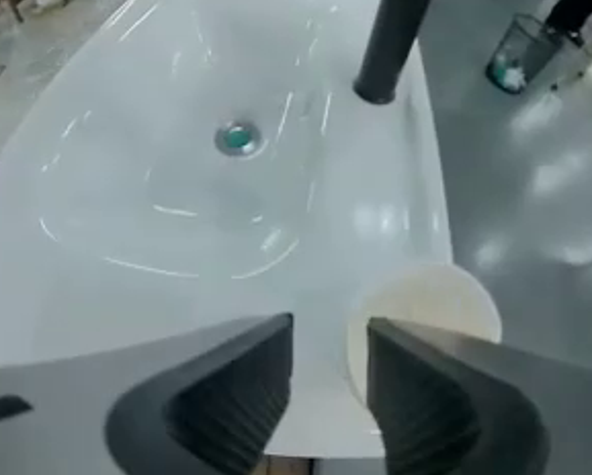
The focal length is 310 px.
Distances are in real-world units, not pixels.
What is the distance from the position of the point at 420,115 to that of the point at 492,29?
166.1cm

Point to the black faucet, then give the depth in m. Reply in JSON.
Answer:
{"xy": [392, 9], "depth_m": 0.192}

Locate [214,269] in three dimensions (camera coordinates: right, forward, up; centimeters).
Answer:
(-5.8, 22.4, -2.3)

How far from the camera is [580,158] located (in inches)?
36.52

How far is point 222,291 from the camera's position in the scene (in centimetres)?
21.7

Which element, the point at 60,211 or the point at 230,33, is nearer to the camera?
the point at 60,211

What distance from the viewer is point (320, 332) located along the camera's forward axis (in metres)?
0.207

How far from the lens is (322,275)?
222 millimetres

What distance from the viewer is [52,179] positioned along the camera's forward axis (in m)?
0.242

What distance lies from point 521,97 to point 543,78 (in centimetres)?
28.8

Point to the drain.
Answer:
(236, 140)

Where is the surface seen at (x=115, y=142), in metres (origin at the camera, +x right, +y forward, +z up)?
(-0.174, 0.267, 0.083)

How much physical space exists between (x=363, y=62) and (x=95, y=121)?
0.901 ft

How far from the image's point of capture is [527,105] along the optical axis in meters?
1.010

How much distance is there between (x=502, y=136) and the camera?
0.947m

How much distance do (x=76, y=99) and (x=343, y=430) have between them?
37.9cm

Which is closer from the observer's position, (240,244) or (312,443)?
(312,443)

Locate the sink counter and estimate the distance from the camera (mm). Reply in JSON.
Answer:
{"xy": [371, 183], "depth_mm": 249}

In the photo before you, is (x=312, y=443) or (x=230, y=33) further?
(x=230, y=33)

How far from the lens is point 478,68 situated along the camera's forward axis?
3.536 feet
